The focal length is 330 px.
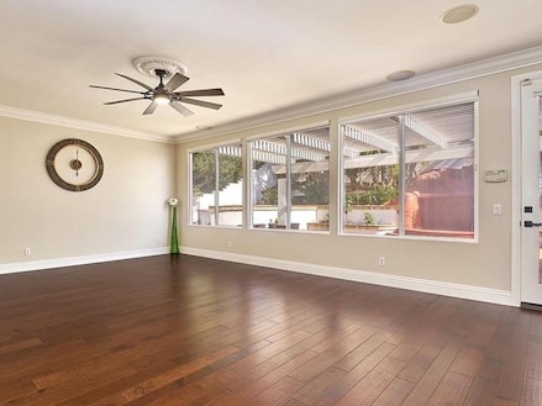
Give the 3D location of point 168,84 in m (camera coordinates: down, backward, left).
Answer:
(-1.25, -3.51, 1.10)

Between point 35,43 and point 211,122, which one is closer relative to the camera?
point 35,43

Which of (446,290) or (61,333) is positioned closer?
(61,333)

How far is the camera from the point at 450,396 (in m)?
1.99

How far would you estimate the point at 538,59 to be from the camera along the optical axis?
12.1ft

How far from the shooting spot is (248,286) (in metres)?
4.59

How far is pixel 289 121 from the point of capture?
19.3 feet

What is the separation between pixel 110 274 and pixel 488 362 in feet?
16.7

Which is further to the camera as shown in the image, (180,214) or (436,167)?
(180,214)

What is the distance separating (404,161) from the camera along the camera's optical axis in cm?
465

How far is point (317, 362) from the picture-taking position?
7.85 ft

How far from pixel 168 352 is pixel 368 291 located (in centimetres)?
276

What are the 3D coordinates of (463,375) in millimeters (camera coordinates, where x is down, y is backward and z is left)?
(1146, -2237, -1268)

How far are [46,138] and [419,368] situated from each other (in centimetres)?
658

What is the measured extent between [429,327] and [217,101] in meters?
4.16

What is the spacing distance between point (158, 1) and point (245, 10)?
0.70 meters

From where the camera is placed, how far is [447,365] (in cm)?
237

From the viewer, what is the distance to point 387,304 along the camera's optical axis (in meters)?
3.82

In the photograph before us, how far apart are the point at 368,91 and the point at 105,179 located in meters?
5.22

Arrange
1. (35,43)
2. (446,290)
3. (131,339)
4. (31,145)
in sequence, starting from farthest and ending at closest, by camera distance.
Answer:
(31,145) → (446,290) → (35,43) → (131,339)

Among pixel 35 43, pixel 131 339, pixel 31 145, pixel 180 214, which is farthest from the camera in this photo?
pixel 180 214

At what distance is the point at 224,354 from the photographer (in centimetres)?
249

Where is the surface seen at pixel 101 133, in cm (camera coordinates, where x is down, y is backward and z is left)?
(-139, -660, 343)
